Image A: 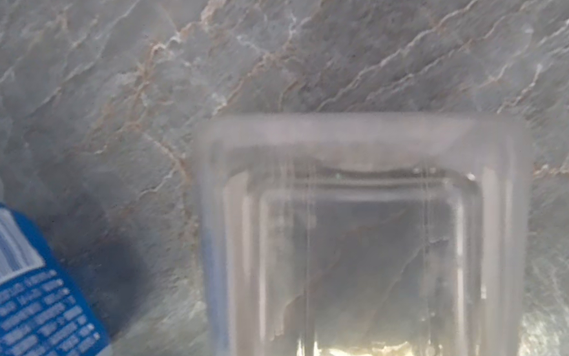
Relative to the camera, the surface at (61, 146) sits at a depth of 0.149 m.
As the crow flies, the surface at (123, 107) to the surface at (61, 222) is 0.040 m.
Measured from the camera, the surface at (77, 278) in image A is 0.152 m away.
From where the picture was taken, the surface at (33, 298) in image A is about 0.117 m away.
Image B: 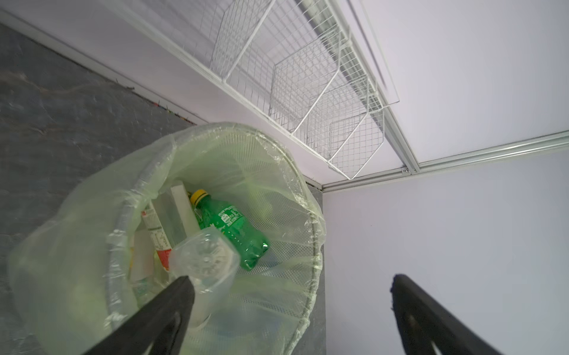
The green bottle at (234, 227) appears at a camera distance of 0.339 m.
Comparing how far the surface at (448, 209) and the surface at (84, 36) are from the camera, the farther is the surface at (448, 209).
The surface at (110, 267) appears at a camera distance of 0.130 m.
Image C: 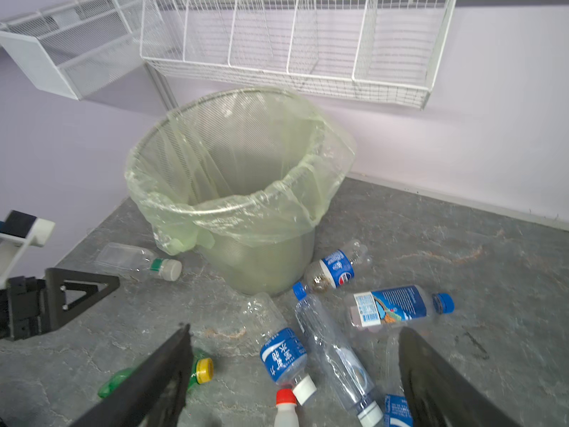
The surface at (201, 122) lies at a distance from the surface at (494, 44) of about 0.501 m.
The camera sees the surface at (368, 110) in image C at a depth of 0.540 m.
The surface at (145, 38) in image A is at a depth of 0.139 m.
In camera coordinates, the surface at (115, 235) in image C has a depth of 0.637 m.
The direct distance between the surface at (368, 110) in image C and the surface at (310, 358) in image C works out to 0.494 m.
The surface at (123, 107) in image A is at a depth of 0.143 m.
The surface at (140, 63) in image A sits 0.140 m from the camera.
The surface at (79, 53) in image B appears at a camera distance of 0.362 m.
